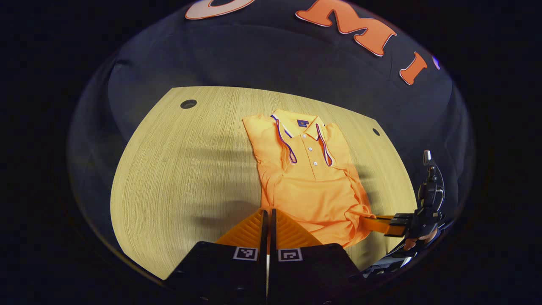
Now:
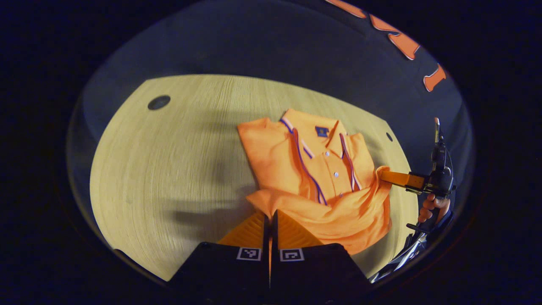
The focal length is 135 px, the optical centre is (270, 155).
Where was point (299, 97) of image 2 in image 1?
[288, 101]
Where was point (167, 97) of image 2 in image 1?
[194, 101]
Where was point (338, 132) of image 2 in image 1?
[315, 123]
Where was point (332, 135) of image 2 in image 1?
[310, 125]
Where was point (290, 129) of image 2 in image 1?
[276, 120]
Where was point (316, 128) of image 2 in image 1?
[298, 121]
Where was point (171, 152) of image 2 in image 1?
[200, 132]
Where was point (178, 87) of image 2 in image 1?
[201, 95]
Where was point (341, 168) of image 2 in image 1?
[315, 145]
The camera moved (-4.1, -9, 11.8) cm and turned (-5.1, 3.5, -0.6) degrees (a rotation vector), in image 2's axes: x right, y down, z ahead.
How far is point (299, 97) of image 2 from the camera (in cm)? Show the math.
Same point in image 1: (288, 101)
Lens distortion: too large to triangulate
Estimated depth ≈ 34.8 cm
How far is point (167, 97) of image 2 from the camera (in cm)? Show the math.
Same point in image 1: (194, 101)
Lens distortion: too large to triangulate
Estimated depth ≈ 22.1 cm
